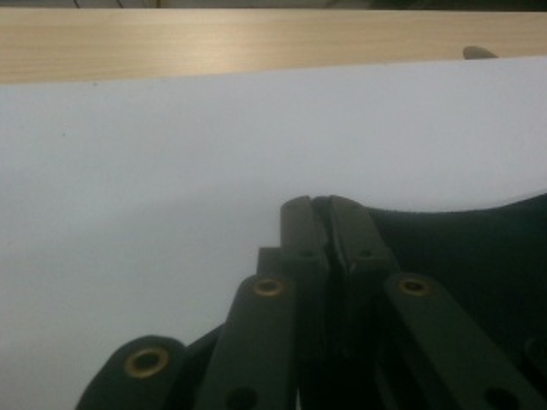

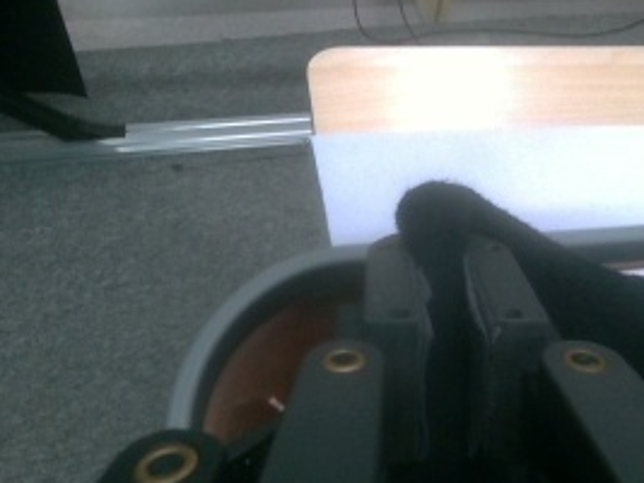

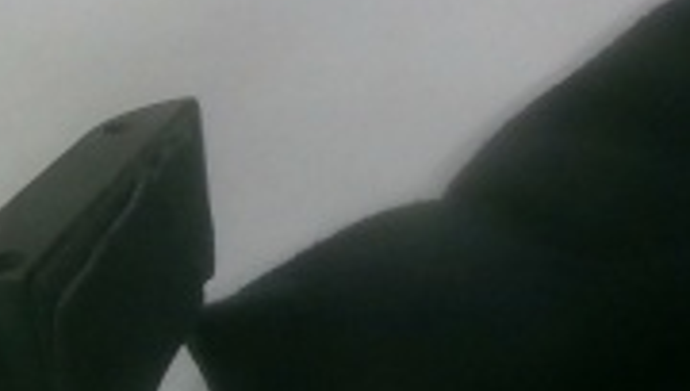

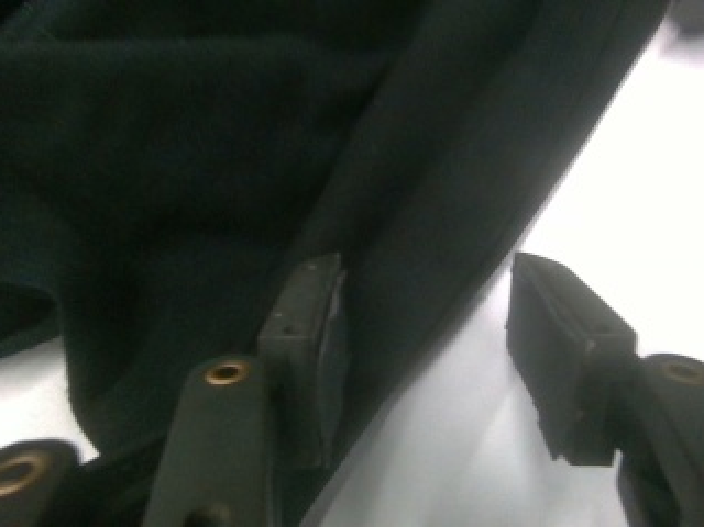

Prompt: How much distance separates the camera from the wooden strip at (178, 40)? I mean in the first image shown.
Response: 27.3 centimeters

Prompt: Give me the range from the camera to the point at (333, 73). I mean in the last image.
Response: 12.5 centimeters

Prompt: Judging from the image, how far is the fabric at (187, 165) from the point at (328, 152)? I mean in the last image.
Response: 3.5 centimeters

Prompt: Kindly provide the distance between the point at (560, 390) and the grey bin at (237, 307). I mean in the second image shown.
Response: 6.7 centimeters

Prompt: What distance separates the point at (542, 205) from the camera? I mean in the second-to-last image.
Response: 12.2 centimeters

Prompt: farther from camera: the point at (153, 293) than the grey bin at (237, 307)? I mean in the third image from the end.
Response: Yes

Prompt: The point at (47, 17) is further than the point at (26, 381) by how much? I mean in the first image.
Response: 12.6 centimeters

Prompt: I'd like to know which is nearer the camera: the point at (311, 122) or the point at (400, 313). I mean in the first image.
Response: The point at (400, 313)

